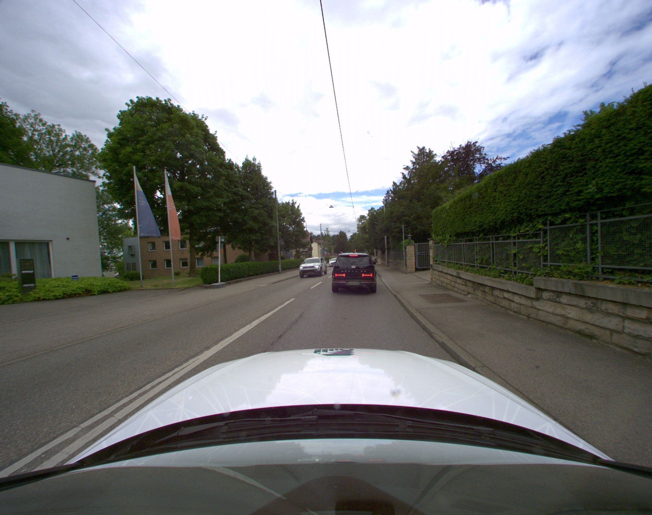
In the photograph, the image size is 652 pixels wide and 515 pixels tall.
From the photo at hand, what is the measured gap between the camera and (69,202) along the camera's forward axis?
16.2 metres

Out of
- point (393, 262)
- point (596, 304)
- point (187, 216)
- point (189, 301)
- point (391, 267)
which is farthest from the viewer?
point (391, 267)

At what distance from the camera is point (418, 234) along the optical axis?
65.9 ft

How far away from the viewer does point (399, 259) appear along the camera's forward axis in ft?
73.1

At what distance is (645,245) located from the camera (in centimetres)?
310

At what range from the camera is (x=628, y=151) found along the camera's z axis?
118 inches

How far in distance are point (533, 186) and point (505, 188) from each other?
81cm

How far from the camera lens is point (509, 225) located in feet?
18.0

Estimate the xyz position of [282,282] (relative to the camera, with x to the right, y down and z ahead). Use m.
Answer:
(-3.47, 1.83, 17.47)

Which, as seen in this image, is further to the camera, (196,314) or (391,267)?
(391,267)

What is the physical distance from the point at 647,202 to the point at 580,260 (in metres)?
1.07

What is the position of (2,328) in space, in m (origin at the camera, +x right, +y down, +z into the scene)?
(-9.17, 1.99, 6.81)

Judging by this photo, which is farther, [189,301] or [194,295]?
[194,295]

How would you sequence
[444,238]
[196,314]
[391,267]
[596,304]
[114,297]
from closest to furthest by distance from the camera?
[596,304]
[196,314]
[444,238]
[114,297]
[391,267]

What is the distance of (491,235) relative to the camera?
6133 millimetres

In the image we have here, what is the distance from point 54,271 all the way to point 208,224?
13120 mm

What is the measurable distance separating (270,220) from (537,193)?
21.8m

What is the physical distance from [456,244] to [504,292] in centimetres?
324

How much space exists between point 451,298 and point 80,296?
15925mm

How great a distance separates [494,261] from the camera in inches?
242

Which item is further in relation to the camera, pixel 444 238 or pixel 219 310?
pixel 444 238

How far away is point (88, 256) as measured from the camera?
1698cm

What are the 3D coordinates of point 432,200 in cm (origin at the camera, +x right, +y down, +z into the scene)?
(843, -454, 2026)
